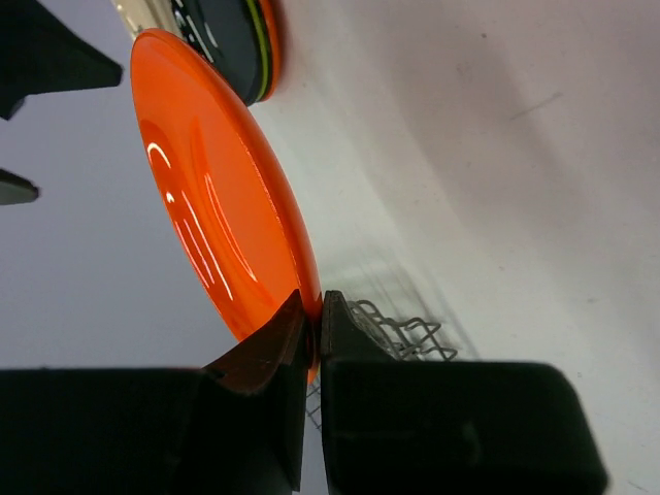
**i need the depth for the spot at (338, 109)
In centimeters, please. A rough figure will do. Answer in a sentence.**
In camera coordinates, the spot at (338, 109) has a depth of 32 centimeters.

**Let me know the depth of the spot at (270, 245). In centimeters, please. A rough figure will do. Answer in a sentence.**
The camera sees the spot at (270, 245) at a depth of 17 centimeters.

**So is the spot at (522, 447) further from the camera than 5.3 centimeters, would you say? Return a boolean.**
false

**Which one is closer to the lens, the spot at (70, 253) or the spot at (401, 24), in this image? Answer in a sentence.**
Comparing the spot at (70, 253) and the spot at (401, 24), the smaller distance from the camera belongs to the spot at (401, 24).

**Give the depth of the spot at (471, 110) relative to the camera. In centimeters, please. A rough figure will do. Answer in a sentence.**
The distance from the camera to the spot at (471, 110) is 22 centimeters.

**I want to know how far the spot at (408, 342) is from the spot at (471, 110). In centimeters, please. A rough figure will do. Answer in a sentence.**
Taking depth into account, the spot at (408, 342) and the spot at (471, 110) are 27 centimeters apart.

